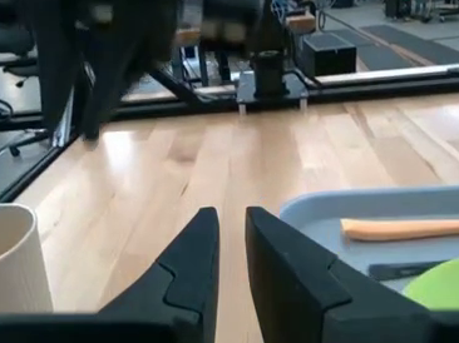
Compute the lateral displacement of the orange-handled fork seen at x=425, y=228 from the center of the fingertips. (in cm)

Something like 19.0cm right.

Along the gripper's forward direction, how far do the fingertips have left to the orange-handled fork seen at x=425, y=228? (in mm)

214mm along the approach axis.

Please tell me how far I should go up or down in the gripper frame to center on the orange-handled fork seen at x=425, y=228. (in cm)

You'd move 13.0cm down.

